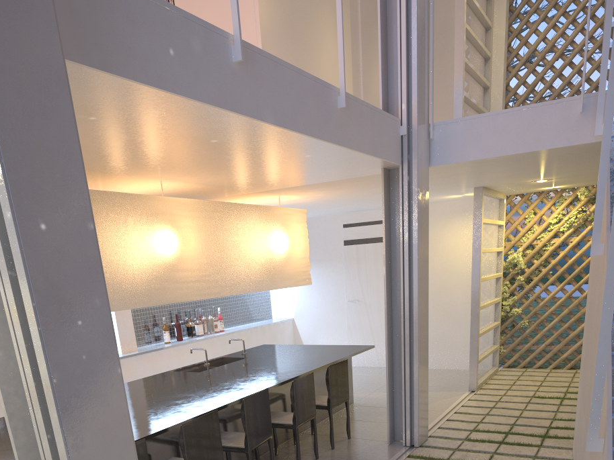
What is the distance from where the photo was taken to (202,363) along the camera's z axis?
317cm

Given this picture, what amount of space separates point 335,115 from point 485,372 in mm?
2550

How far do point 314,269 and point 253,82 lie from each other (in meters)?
3.38

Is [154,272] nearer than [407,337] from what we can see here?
Yes

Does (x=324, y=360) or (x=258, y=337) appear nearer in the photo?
(x=324, y=360)

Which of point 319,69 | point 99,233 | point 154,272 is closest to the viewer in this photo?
point 99,233

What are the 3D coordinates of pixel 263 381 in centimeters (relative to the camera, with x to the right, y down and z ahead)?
(-20, 65, 250)

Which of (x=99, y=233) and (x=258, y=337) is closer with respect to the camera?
(x=99, y=233)

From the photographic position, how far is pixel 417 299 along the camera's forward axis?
251 centimetres

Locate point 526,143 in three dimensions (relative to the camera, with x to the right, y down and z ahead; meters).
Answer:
(0.87, -0.31, 2.50)

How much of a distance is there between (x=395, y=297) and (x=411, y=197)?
1.38ft

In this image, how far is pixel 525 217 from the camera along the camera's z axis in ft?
14.2

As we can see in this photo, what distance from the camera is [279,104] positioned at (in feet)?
5.75

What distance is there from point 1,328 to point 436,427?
2.34 meters

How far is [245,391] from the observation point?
7.57 ft

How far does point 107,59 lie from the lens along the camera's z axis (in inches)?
48.2

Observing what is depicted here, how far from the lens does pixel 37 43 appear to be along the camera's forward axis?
101cm

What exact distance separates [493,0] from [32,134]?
12.9ft

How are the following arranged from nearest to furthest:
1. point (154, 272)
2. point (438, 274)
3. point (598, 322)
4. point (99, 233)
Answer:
point (598, 322) < point (99, 233) < point (154, 272) < point (438, 274)

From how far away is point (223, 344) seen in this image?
416cm

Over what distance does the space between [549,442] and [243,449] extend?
1.45 m

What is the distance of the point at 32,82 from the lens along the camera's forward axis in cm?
99

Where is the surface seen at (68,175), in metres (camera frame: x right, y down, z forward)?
(-0.39, -0.08, 1.01)
